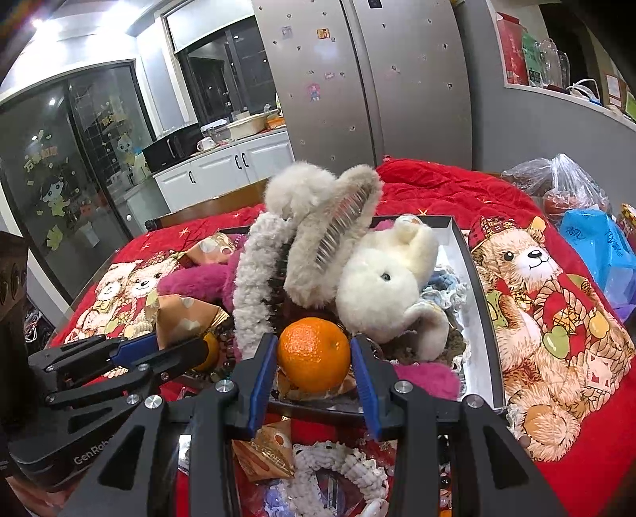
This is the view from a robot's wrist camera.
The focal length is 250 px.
the crochet scrunchie at pixel x=338, y=473 camera distance (centimetres) ... 11.4
the crochet scrunchie at pixel x=338, y=473 to the surface at x=155, y=107 straight line (centimetres) ... 264.3
depth offset the surface at x=266, y=108 relative to the white plush rabbit at pixel x=382, y=275 (centimetres) ... 136.4
range to the surface at x=401, y=401 (centimetres) ... 7.2
the snack packet at pixel x=266, y=453 camera distance (centimetres) ... 11.0
the white plush rabbit at pixel x=382, y=275 distance from the surface at x=266, y=108 (centimetres) ... 188.9
the surface at x=271, y=265 depth estimate (centimetres) ... 15.2
